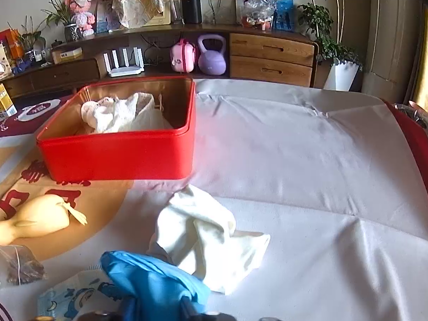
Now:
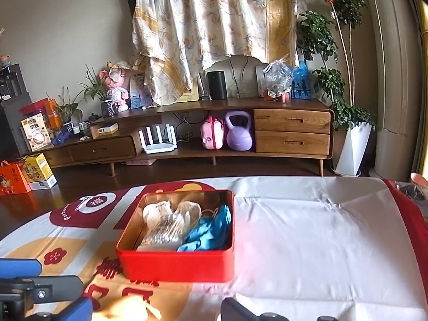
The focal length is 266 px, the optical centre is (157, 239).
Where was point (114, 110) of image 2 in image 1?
[79, 34]
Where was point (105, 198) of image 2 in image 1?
[48, 105]
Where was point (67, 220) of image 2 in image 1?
[4, 131]
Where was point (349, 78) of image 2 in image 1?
[338, 17]
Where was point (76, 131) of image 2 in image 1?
[38, 58]
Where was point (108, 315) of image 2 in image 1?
[17, 222]
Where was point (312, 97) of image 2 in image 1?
[295, 30]
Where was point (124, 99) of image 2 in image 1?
[90, 23]
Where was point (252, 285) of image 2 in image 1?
[216, 182]
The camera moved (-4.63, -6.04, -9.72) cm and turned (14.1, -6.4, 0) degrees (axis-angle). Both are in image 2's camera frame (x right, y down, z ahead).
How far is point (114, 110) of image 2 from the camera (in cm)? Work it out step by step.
Same point in image 1: (79, 34)
Lens distortion: too large to triangulate
Depth by eye ≈ 179.9 cm
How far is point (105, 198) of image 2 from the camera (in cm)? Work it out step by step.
Same point in image 1: (48, 105)
Lens distortion: too large to triangulate
Depth by eye ≈ 68.5 cm
